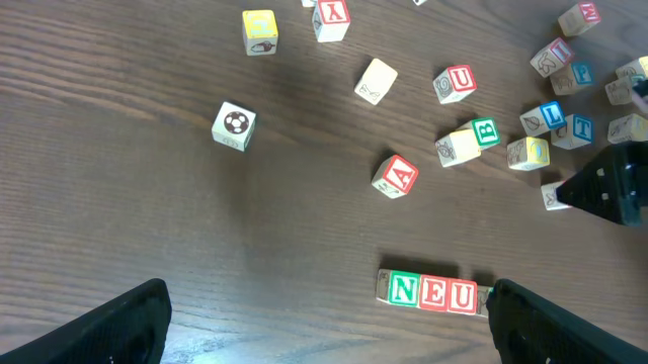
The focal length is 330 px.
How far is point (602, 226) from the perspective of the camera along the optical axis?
0.403 meters

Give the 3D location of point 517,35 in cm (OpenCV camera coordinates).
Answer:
(25.7, -19.7, 43.6)

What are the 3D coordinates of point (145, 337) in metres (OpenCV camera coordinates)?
(-0.048, 0.041, 0.086)

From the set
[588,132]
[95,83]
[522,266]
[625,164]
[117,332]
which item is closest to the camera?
[117,332]

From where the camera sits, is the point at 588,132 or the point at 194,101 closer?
the point at 194,101

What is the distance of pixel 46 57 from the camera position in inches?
11.51

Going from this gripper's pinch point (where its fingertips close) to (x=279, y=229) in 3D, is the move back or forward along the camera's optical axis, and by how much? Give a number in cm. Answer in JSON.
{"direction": "forward", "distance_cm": 21.4}

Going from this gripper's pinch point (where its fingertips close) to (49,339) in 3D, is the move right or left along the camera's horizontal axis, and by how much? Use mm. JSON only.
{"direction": "left", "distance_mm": 53}

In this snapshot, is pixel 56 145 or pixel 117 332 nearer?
pixel 117 332

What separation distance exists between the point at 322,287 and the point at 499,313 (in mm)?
236

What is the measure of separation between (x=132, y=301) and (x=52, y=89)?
1.005 ft

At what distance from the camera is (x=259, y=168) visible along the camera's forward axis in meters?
0.317

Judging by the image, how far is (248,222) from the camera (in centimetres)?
30.4

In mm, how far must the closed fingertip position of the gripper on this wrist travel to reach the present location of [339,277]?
226

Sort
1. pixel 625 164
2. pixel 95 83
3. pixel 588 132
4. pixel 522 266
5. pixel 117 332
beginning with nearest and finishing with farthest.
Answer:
pixel 117 332
pixel 625 164
pixel 95 83
pixel 522 266
pixel 588 132

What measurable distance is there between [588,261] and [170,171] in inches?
18.66

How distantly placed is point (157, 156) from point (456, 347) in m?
0.342

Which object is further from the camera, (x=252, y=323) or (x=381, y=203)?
(x=381, y=203)

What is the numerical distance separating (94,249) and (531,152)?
0.437 meters

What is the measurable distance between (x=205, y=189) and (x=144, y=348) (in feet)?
0.746

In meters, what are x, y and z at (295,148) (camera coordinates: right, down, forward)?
(-0.031, -0.035, 0.329)

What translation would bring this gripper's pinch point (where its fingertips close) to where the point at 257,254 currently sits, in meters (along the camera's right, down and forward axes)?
(-0.062, 0.032, 0.205)

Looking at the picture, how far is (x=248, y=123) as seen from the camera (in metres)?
0.290

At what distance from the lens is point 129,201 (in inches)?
11.18

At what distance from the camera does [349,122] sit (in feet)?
1.145

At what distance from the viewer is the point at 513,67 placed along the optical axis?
423mm

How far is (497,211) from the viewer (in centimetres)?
37.1
